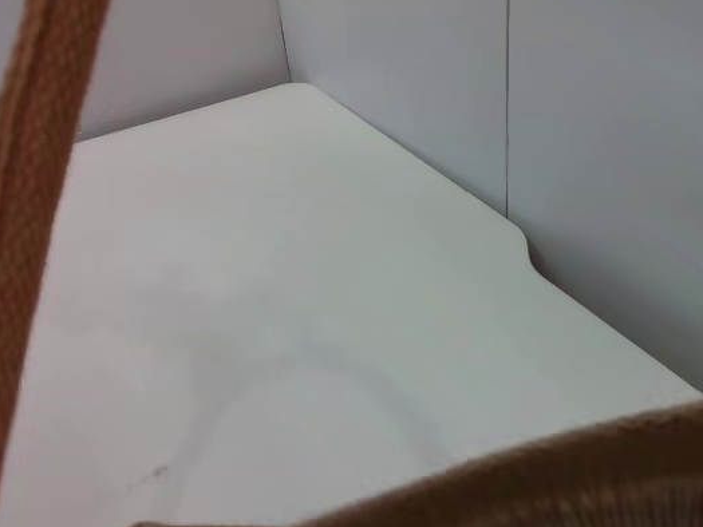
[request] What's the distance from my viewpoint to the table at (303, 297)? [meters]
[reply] 0.560 m.
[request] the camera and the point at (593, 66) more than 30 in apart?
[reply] No.
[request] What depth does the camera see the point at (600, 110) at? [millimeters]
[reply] 475 mm.
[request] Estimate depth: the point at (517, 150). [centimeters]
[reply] 57.2 cm.
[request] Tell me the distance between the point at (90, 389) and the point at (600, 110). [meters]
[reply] 0.350 m.
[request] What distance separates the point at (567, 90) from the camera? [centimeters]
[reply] 49.7 cm.
